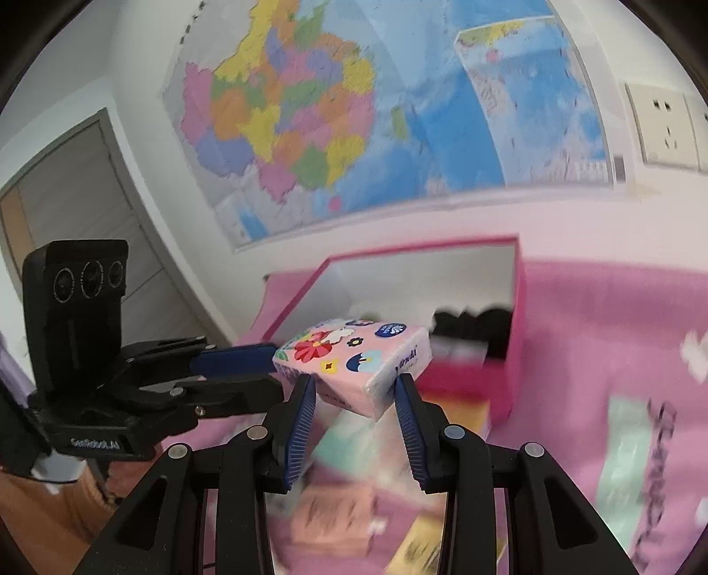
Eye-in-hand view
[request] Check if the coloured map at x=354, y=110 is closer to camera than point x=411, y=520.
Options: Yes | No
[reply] No
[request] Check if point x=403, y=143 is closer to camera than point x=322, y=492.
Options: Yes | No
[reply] No
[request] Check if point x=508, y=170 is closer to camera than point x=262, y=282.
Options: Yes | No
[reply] Yes
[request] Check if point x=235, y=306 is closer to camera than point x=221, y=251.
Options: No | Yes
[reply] No
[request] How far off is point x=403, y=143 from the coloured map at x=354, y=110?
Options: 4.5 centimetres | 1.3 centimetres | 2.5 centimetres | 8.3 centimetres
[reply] 8.3 centimetres
